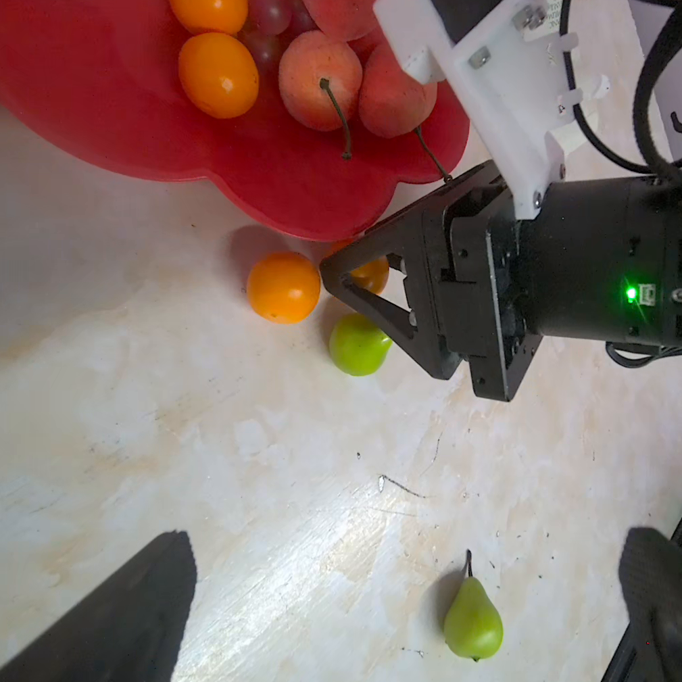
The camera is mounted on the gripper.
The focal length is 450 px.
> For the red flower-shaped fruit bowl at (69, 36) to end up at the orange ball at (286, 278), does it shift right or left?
right
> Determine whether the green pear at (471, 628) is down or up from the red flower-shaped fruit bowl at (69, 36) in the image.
down
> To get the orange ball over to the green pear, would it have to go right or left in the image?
right
